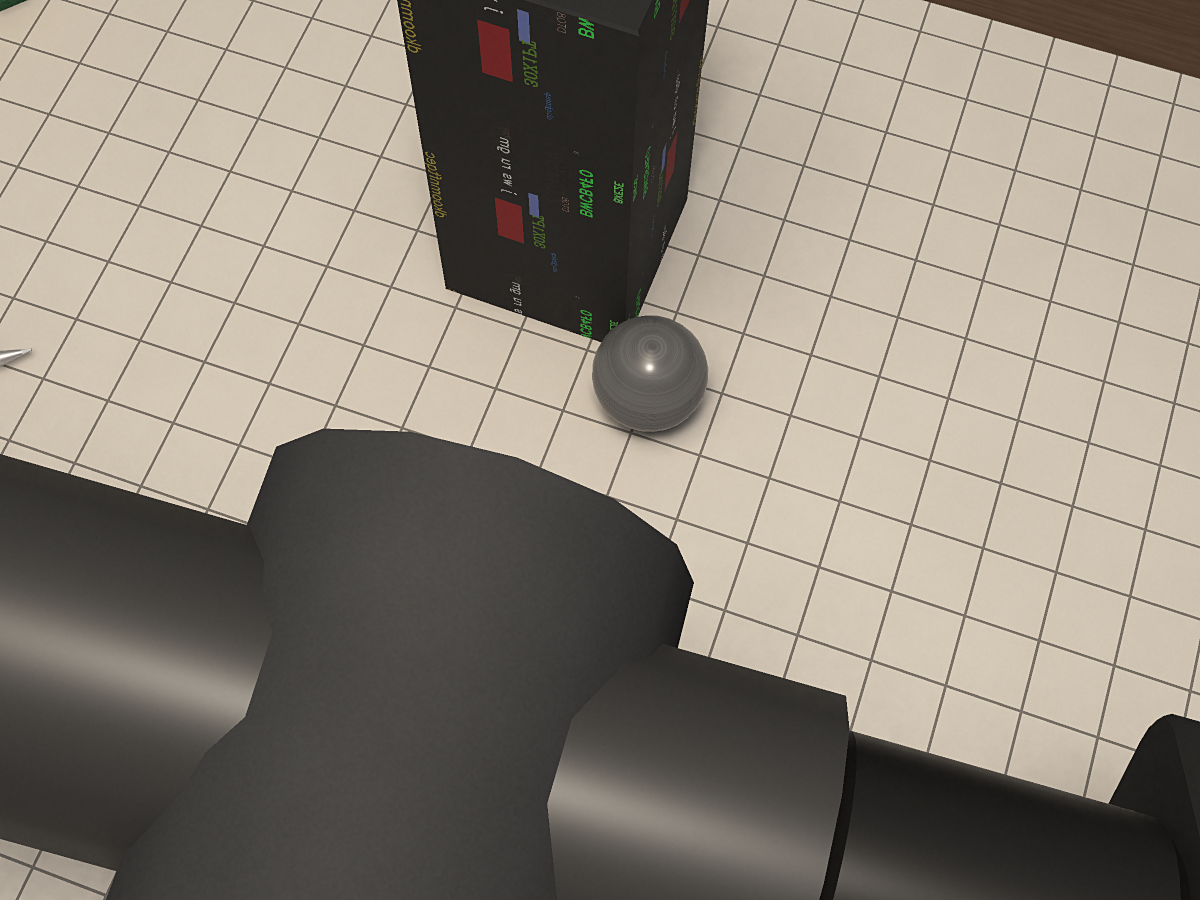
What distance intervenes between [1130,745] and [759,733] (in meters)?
0.295

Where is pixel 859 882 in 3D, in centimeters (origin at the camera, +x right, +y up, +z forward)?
(4.1, -6.8, 24.3)

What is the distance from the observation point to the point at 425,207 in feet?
1.898

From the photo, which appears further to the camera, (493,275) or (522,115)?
(493,275)

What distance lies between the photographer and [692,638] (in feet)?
1.684

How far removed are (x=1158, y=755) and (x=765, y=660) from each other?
9.22 inches

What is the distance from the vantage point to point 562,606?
247 mm

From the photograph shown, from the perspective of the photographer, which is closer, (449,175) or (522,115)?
(522,115)

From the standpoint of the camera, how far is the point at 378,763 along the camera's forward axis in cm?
23.1

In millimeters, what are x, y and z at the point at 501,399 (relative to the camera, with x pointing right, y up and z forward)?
(-35, 18, 547)

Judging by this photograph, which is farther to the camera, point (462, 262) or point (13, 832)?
point (462, 262)

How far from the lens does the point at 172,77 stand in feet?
1.971

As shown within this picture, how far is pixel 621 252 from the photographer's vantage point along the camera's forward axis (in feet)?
1.619

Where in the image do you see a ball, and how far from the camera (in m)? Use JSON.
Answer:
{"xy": [650, 373], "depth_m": 0.510}

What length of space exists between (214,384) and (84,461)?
52 millimetres

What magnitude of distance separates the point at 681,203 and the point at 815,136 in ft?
0.213

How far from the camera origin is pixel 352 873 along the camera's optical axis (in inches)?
8.85

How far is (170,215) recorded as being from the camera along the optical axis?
57.6 centimetres
